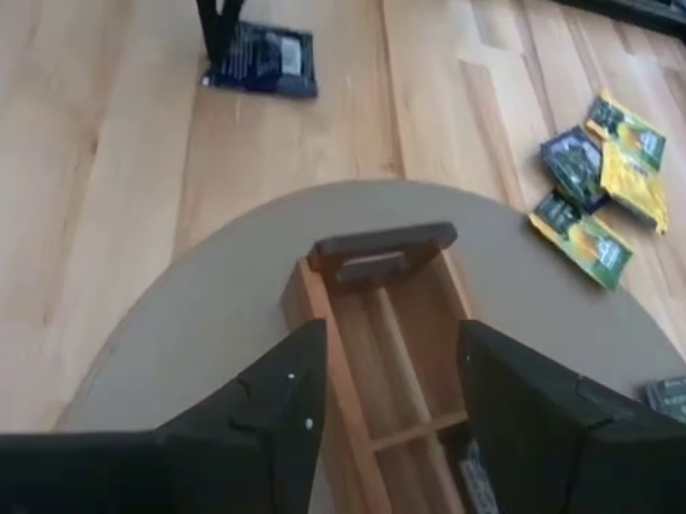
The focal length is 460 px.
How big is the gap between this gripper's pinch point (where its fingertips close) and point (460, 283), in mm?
118

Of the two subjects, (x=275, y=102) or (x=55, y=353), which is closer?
(x=55, y=353)

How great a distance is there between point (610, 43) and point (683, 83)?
0.093 meters

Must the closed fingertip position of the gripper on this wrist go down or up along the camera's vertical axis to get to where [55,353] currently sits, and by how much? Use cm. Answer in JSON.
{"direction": "down", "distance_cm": 2.3}

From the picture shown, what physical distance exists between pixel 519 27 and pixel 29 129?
41.4 cm

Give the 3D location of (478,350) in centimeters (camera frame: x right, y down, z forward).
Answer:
(2.7, 1.9, 9.3)

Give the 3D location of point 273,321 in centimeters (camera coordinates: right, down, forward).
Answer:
(-3.5, 3.3, 23.8)

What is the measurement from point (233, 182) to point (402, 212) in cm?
10.5

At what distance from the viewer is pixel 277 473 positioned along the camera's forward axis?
61 millimetres

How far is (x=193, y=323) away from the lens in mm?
226

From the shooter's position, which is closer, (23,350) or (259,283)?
(23,350)

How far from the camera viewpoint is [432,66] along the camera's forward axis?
14.62 inches

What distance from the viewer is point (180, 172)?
0.263 m

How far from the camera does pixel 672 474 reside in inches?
1.78

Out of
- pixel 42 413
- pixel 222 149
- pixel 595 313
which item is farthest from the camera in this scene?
pixel 595 313

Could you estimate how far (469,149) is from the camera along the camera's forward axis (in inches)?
13.38

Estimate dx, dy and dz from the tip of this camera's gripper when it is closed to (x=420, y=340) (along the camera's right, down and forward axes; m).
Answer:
(0.027, 0.025, 0.133)

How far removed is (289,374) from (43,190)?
0.222 m

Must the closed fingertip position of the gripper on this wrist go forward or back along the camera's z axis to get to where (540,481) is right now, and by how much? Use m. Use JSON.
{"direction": "back", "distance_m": 0.039}

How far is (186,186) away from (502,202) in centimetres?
21.0

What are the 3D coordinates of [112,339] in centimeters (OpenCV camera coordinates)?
(-10.5, 3.8, 21.3)

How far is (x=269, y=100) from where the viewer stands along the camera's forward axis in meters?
0.306

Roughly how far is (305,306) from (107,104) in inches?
6.84

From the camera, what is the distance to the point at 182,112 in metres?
0.283

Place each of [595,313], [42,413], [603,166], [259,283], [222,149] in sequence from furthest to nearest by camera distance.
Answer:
[603,166] → [595,313] → [222,149] → [259,283] → [42,413]

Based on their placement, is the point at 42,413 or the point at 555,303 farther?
the point at 555,303

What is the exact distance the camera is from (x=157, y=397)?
207mm
